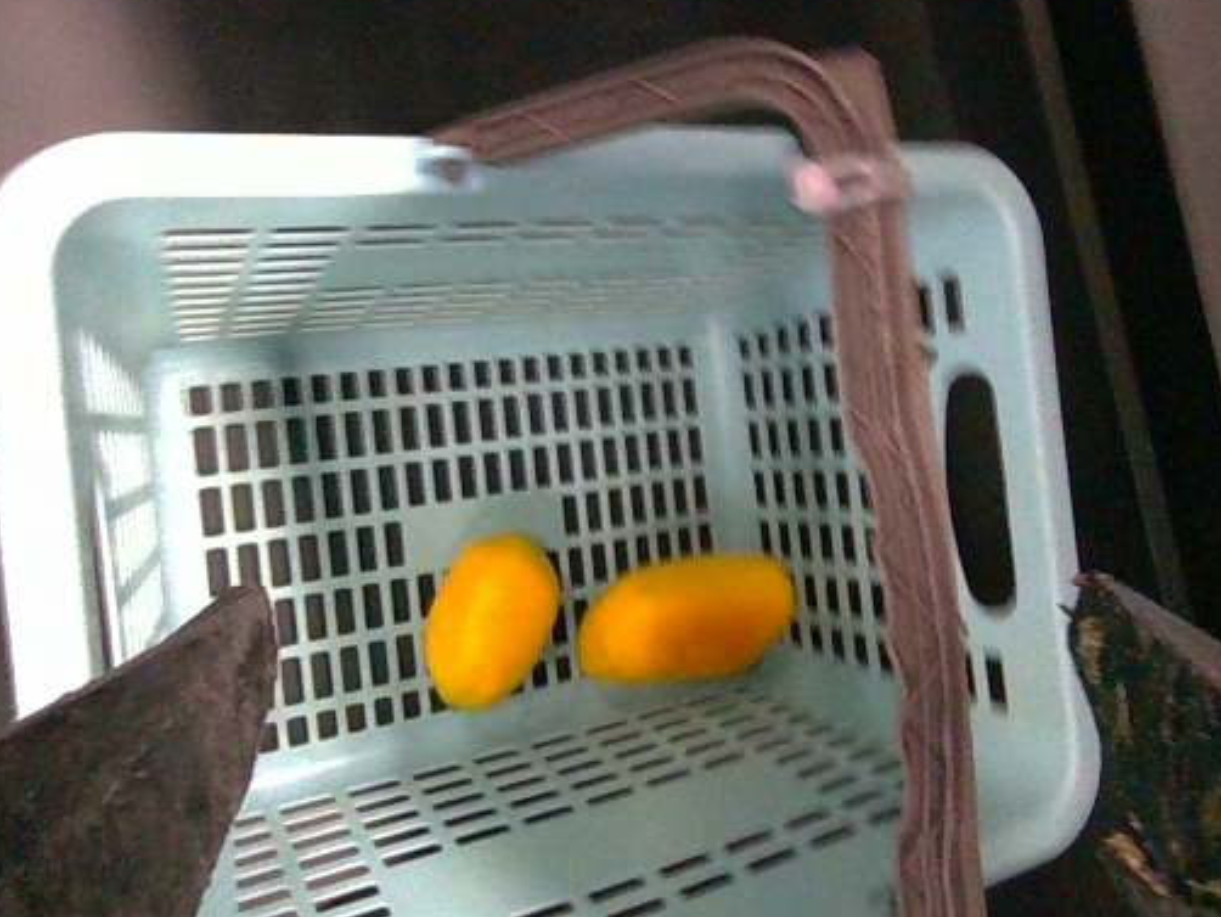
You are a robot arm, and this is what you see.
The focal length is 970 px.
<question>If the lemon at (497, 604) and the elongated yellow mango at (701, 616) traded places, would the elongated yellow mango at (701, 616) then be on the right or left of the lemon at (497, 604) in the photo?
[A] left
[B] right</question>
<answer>A</answer>
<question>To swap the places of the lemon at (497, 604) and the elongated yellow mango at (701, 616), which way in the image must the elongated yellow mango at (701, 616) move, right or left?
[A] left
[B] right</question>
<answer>A</answer>
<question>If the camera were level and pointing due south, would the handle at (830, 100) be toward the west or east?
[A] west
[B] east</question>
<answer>A</answer>
